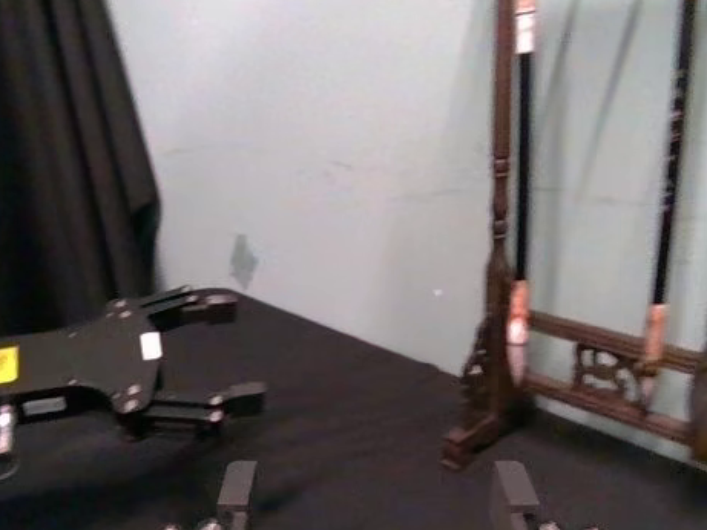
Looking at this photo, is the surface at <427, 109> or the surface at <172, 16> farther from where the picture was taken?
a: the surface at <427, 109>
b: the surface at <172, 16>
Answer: b
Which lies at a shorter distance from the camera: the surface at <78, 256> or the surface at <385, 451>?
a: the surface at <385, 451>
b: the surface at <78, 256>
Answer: a
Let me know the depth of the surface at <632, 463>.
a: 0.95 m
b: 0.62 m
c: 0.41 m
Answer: c
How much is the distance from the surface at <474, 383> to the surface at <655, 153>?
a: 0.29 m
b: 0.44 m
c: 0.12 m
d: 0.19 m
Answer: d
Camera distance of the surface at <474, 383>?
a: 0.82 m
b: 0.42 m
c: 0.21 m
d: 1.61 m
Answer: b
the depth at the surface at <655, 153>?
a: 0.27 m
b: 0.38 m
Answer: b
